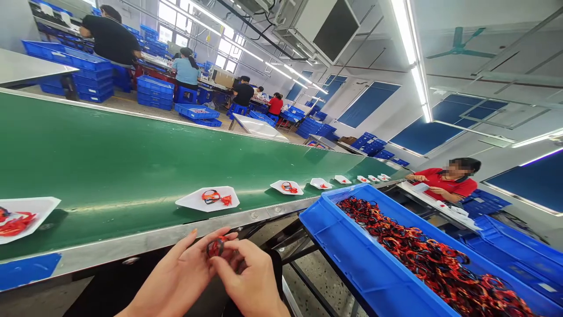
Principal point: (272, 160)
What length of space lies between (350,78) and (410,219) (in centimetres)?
920.5

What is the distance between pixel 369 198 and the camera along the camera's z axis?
59.6cm

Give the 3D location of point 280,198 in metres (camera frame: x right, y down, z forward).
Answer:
(0.029, 0.187, 0.504)

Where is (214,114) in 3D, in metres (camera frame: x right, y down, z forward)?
(-1.148, -1.175, 2.690)

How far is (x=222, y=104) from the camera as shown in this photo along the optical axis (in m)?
3.71

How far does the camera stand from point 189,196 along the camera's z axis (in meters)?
0.32

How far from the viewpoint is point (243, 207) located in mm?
377

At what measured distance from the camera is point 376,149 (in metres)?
6.86

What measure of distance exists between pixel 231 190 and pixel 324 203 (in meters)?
0.26

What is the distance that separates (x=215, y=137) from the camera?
2.248 feet

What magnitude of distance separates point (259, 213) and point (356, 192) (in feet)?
1.61

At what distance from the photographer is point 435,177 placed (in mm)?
1583

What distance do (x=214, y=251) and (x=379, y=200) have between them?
25.35 inches

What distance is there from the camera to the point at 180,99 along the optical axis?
2712mm

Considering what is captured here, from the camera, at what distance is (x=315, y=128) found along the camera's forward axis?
4.50 meters

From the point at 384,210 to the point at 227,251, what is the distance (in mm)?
629

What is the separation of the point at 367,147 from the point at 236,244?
746.8cm

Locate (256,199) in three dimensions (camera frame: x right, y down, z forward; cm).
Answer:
(-5.1, 16.6, 43.1)
